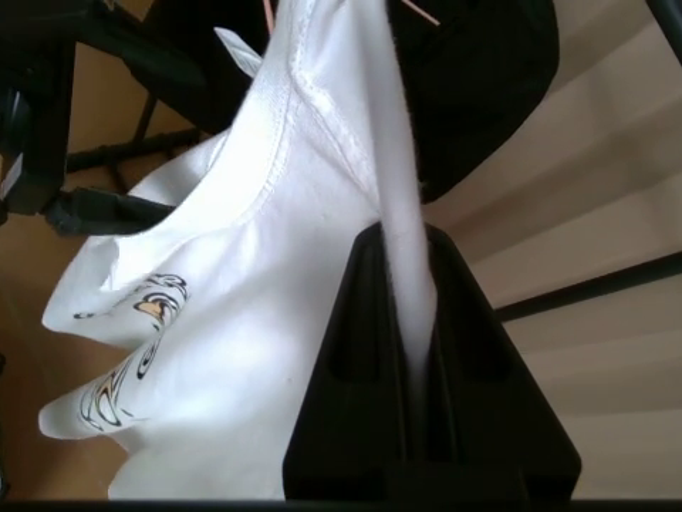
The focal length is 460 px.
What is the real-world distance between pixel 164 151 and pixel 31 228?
376mm

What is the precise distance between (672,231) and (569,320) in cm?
29.7

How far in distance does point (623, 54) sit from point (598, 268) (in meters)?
0.37

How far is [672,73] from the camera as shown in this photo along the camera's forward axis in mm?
582

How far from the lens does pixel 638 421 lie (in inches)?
35.71

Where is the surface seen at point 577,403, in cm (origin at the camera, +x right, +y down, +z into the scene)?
(54.4, 33.9, 100.9)

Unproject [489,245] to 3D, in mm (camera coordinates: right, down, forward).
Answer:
(330, -23, 995)

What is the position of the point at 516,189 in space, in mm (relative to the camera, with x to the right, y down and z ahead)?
(344, -129, 874)

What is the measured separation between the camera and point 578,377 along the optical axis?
97.2 centimetres

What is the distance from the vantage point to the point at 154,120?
4.248 ft

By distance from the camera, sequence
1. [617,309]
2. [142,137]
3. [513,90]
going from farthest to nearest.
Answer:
[142,137], [617,309], [513,90]

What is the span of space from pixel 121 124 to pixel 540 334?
1.20 meters

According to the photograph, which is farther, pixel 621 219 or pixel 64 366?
pixel 64 366

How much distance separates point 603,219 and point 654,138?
167 millimetres

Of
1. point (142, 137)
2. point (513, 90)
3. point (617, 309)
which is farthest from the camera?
point (142, 137)

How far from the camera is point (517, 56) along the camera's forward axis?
1.788ft

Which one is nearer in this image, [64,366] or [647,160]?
[647,160]

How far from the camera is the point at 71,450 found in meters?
0.99

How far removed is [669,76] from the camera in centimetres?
58.7

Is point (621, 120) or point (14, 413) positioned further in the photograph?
point (14, 413)

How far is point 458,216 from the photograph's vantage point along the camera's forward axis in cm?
102.7

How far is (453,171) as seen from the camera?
712 mm

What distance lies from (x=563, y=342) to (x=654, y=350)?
0.18 meters
